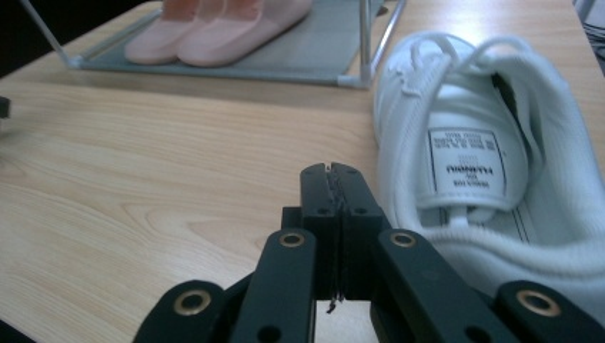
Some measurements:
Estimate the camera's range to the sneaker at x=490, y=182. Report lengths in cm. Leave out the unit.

15.4

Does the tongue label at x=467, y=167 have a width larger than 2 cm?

yes

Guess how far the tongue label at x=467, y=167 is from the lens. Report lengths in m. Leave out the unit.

0.158

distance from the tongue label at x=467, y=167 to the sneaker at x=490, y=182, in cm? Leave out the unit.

1.2

